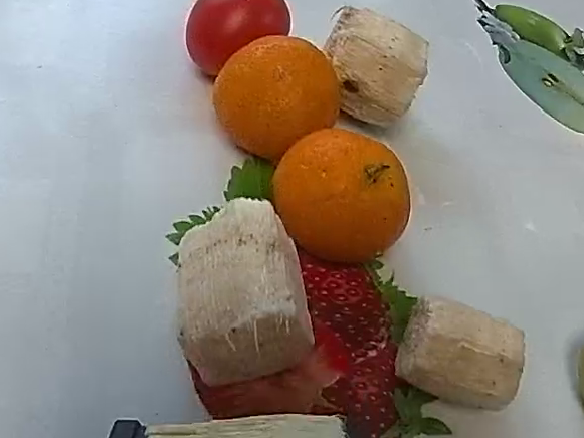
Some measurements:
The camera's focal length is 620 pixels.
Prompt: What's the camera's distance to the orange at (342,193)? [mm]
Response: Maybe 145 mm.

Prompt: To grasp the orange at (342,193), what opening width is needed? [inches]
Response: Somewhere near 1.3 in.

